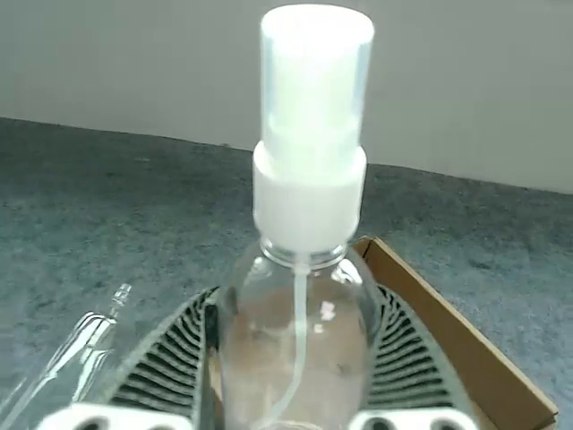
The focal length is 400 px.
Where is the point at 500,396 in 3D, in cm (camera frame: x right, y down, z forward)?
(12.6, 11.2, 25.0)

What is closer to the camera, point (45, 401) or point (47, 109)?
point (45, 401)

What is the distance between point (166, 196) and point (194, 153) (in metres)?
0.070

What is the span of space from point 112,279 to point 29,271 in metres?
0.055

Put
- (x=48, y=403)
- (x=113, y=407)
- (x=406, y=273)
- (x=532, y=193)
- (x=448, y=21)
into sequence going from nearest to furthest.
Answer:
1. (x=113, y=407)
2. (x=48, y=403)
3. (x=406, y=273)
4. (x=448, y=21)
5. (x=532, y=193)

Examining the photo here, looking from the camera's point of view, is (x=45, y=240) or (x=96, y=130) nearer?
(x=45, y=240)

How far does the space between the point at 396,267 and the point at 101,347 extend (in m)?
0.201

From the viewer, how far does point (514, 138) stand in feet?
1.397

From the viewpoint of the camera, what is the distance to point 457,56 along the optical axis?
0.365m

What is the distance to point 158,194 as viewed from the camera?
14.06 inches

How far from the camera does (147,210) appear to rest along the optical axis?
342mm

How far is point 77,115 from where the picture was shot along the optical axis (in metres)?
0.402

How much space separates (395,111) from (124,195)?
0.267 metres

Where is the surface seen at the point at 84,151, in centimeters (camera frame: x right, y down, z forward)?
(-20.0, -6.0, 38.3)

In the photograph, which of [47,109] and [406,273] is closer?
[406,273]

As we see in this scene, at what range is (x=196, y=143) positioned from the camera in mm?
421

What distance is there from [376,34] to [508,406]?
0.982ft

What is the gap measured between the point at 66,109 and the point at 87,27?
8.9 cm

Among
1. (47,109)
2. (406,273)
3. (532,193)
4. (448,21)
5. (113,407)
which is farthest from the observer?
(532,193)

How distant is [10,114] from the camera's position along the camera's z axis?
0.399 metres

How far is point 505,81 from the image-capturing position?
382 millimetres

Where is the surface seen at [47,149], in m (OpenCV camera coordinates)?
(-0.233, -0.062, 0.377)

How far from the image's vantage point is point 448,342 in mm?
272
